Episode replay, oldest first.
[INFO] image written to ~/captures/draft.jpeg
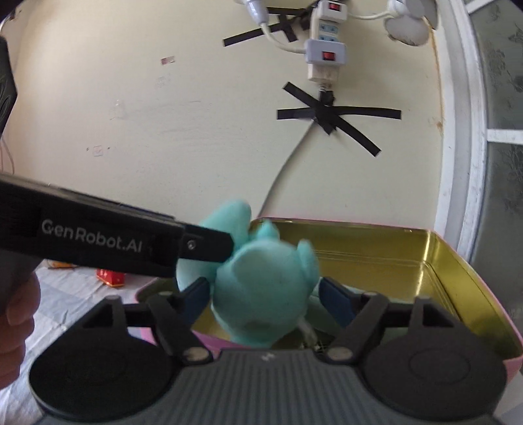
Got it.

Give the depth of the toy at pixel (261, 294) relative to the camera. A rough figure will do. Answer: 12 centimetres
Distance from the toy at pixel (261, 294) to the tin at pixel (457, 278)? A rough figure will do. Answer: 26 centimetres
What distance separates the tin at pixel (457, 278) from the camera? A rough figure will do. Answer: 22 centimetres
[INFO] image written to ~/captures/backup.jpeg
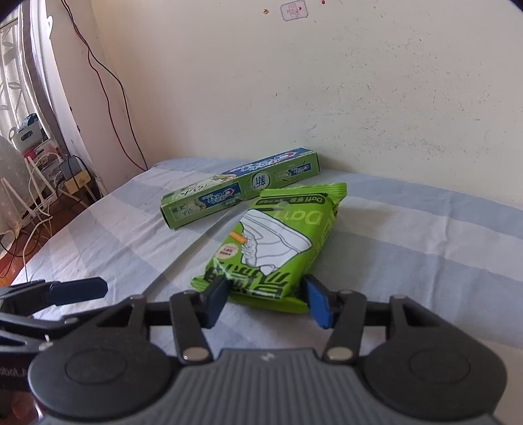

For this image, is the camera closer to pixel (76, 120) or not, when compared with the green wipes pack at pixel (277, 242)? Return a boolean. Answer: false
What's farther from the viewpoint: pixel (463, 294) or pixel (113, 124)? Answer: pixel (113, 124)
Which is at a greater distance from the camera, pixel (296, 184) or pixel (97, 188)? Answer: pixel (97, 188)
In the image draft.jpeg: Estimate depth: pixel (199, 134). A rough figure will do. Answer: 42 centimetres
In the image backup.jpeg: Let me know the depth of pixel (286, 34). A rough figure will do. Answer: 23 centimetres
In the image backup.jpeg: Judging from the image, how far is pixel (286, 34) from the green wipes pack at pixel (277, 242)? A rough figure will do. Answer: 25 centimetres
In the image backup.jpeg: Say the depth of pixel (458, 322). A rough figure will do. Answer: 11 centimetres
